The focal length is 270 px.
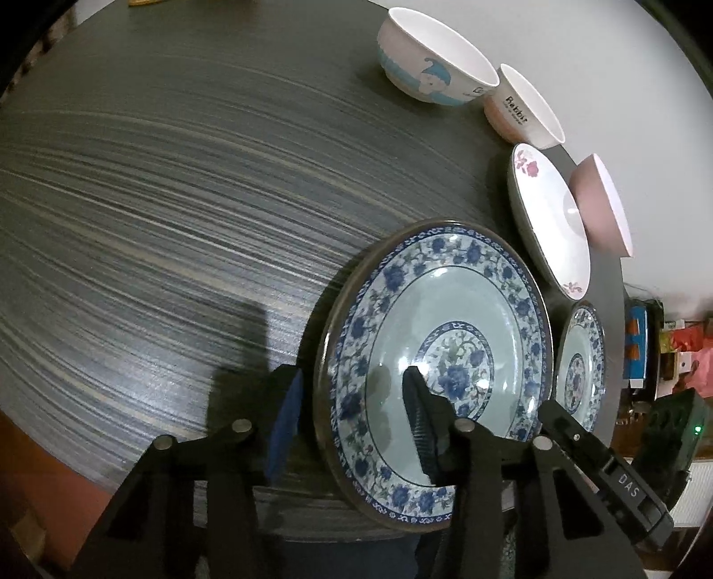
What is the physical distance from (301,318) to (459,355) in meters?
0.101

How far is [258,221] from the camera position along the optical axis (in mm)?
132

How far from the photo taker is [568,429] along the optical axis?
13.0cm

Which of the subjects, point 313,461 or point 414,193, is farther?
point 414,193

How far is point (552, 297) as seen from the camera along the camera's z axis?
236 mm

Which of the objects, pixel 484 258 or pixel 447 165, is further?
pixel 447 165

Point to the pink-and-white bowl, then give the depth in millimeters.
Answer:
(522, 111), 186 millimeters

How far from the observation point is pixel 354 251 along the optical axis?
15.1cm

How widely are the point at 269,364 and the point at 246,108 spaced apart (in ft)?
0.519

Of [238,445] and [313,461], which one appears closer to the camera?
[238,445]

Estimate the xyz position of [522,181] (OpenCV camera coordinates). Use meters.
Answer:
(0.180, -0.129, 0.233)

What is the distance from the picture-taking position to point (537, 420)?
0.563ft

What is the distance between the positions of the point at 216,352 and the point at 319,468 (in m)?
0.080

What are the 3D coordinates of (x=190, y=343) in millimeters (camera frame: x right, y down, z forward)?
(-76, 20, 112)

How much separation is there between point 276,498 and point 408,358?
107mm

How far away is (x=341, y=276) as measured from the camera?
0.146 meters

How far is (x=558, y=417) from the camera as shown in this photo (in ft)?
0.462

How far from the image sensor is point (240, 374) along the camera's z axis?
11.9 cm
